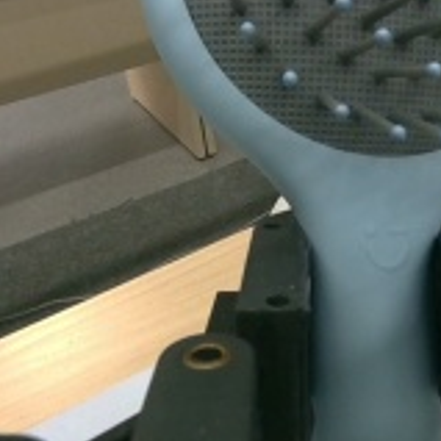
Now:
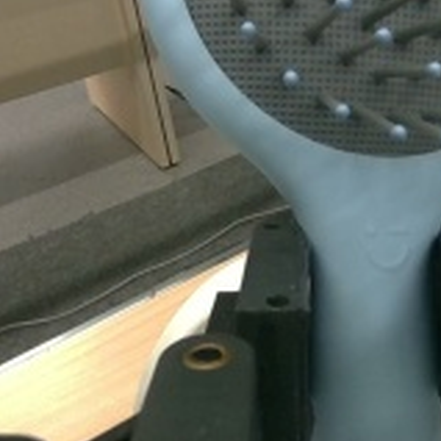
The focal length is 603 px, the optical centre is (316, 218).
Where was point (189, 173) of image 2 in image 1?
[225, 164]
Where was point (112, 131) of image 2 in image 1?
[151, 123]
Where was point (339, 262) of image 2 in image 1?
moved
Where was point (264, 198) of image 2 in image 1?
hidden
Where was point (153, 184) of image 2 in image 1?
[190, 173]
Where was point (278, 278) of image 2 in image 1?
on the gripper
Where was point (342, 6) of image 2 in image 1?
moved
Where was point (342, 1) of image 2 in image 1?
moved
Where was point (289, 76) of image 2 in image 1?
moved
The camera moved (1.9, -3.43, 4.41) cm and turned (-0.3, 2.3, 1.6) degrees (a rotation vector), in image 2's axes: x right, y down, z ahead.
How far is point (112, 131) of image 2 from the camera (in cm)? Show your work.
Match in image 1: (151, 123)
Lens distortion: small
Corrected for the turn = (151, 123) rotated by (0.3, -2.3, -1.6) degrees = (122, 124)
Shift in x = 122 - 112 = 10 px
Pixels from centre = 122 - 316 = -194 px
Depth = (focal length * move right - pixels from centre * move ahead) / shift = (603 * 1.9 - (-194) * 4.41) / 10 = (1145.7 - (-855.54)) / 10 = 2001.24 / 10 = 200.1 cm
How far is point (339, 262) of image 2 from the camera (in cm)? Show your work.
Match in image 1: it moved, so can't triangulate
Depth ≈ 9.2 cm
